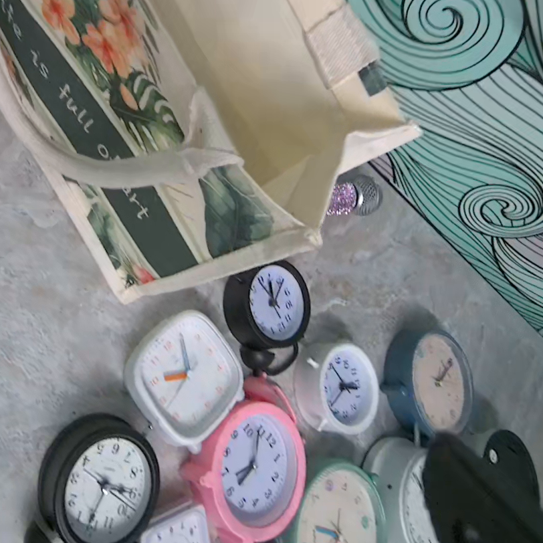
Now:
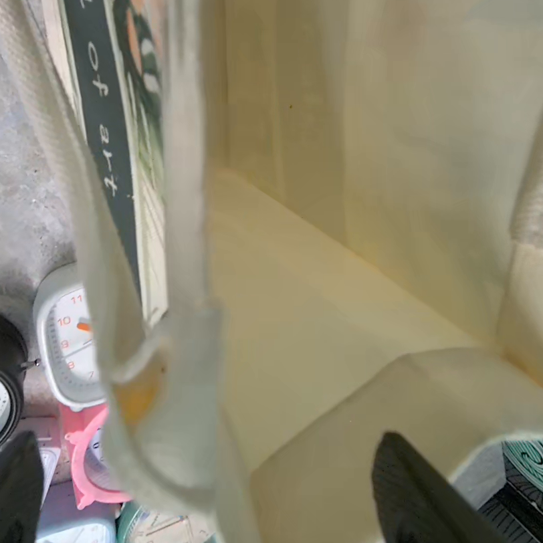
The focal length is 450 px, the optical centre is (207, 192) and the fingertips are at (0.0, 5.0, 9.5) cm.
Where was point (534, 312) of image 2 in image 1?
[357, 108]
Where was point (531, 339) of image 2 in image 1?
[364, 112]
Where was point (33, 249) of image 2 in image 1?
[107, 348]
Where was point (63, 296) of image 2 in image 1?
[143, 360]
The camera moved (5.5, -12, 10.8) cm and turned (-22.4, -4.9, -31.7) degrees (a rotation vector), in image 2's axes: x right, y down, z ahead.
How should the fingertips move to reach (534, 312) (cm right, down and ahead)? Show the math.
Same point in image 1: (357, 108)
Lens distortion: small
With the camera's turn undone = (357, 108) rotated by (22.4, 4.9, 31.7) degrees = (499, 31)
Shift in y = 31 - 312 = -281 px
Pixels from centre = 31 - 192 = -161 px
Depth = (focal length * move down - pixels from centre * move ahead) / shift = (450 * (-12) - (-161) * 10.8) / (-281) = (-5400 - (-1738.8)) / (-281) = -3661.2 / (-281) = 13.0 cm
Right of the camera ~ 9.5 cm
Down from the camera ~ 3.3 cm
From the fingertips = (right, down, depth) - fingertips = (9.5, 3.3, 13.0) - (0.0, 5.0, 9.5) = (9.5, -1.7, 3.5) cm
Between the fingers? no
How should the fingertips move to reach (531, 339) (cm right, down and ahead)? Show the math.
Same point in image 1: (364, 112)
Lens distortion: small
With the camera's turn undone = (364, 112) rotated by (22.4, 4.9, 31.7) degrees = (503, 39)
Shift in y = 39 - 339 = -300 px
Pixels from centre = 39 - 192 = -153 px
Depth = (focal length * move down - pixels from centre * move ahead) / shift = (450 * (-12) - (-153) * 10.8) / (-300) = (-5400 - (-1652.4)) / (-300) = -3747.6 / (-300) = 12.5 cm
Right of the camera ~ 9.0 cm
Down from the camera ~ 3.8 cm
From the fingertips = (right, down, depth) - fingertips = (9.0, 3.8, 12.5) - (0.0, 5.0, 9.5) = (9.0, -1.2, 3.0) cm
Between the fingers? no
